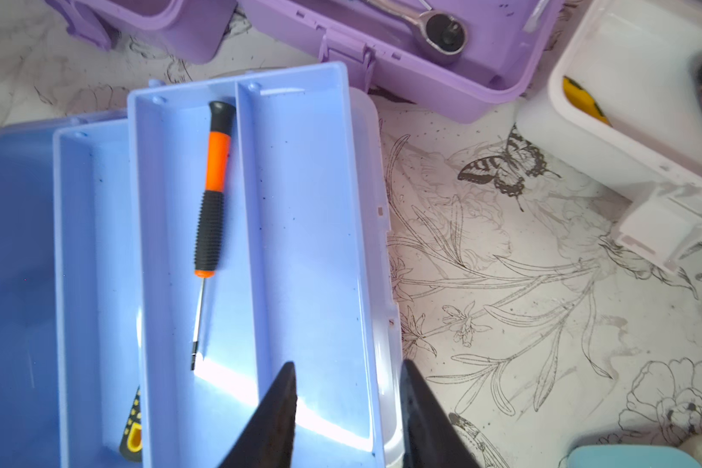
Euclidean distance to the ratchet at pixel [437, 29] from fingertips (centimetres) = 28
Euclidean distance to the orange-and-black screwdriver at pixel [212, 186] from fingertips (centimetres) = 13
